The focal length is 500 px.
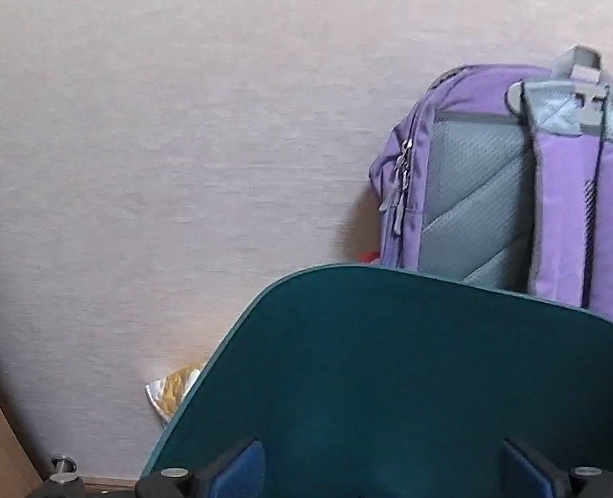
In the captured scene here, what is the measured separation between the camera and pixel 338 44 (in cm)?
45.0

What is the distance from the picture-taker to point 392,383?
31.4cm

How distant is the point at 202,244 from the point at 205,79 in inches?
7.16

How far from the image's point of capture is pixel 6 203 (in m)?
0.517

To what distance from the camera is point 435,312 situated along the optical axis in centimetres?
28.6

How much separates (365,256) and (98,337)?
1.178 ft

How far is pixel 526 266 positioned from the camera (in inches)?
15.54

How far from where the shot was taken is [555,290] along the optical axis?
0.352m

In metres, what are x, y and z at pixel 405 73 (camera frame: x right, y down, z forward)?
(0.090, -0.171, 0.463)

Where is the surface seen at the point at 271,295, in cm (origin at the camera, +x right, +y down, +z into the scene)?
(-1.8, 2.4, 26.1)

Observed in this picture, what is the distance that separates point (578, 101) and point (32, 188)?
0.559 metres

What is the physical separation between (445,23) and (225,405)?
1.287 feet

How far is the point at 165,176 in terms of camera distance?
0.513 metres

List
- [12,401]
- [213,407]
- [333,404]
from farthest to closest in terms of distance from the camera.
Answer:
[12,401] → [333,404] → [213,407]

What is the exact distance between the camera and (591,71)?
380 mm

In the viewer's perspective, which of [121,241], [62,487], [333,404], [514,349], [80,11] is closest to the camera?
[62,487]

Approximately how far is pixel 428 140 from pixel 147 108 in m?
0.273

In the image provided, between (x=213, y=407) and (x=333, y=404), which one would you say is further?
(x=333, y=404)

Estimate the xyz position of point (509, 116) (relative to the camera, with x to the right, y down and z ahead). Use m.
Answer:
(0.163, -0.114, 0.386)

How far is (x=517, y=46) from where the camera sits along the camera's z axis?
443 millimetres

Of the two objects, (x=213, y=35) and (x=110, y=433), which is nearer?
(x=213, y=35)

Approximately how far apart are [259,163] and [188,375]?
280 millimetres

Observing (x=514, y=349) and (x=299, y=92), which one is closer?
(x=514, y=349)
